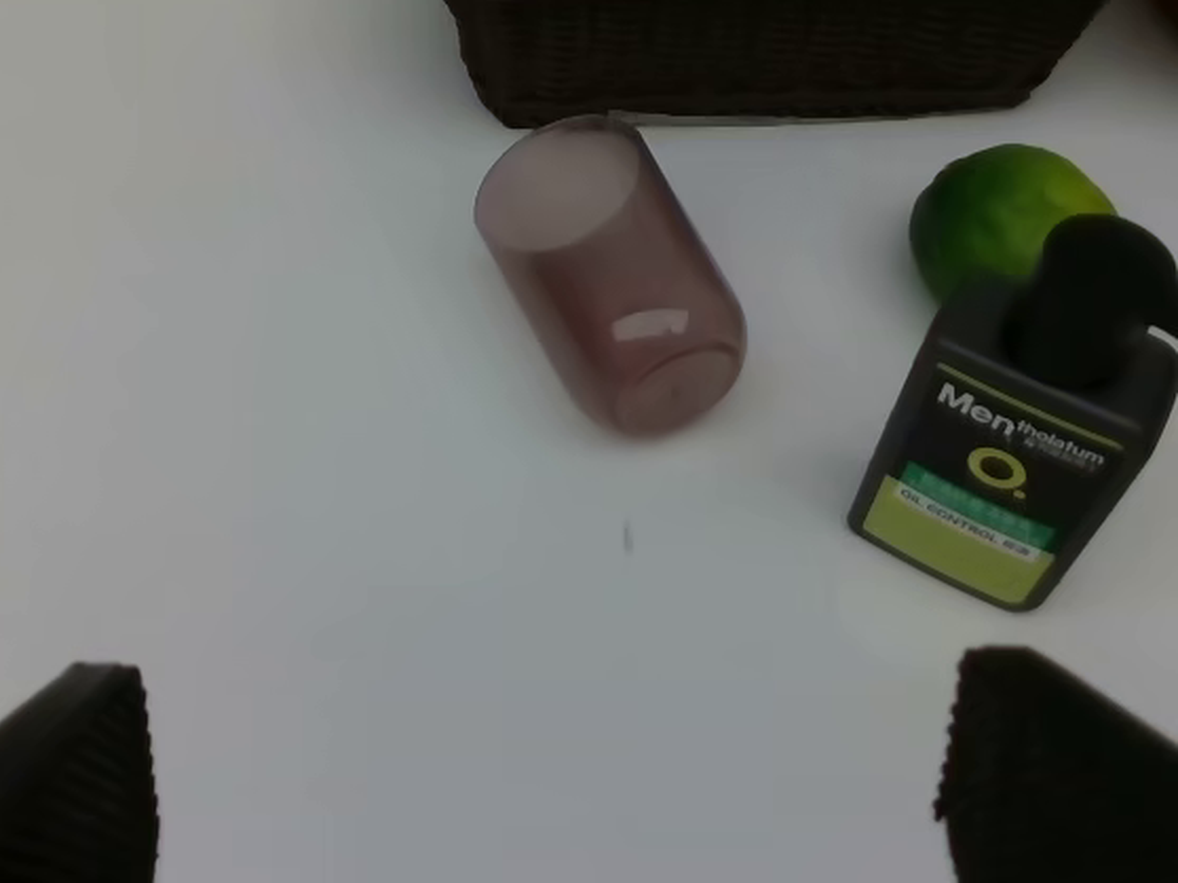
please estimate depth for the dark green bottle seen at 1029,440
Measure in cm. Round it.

34 cm

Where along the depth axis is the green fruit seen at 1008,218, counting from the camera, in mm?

439 mm

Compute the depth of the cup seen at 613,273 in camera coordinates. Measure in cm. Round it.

41 cm

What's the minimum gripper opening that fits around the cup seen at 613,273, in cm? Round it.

6 cm

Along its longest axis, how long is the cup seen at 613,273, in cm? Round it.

11 cm

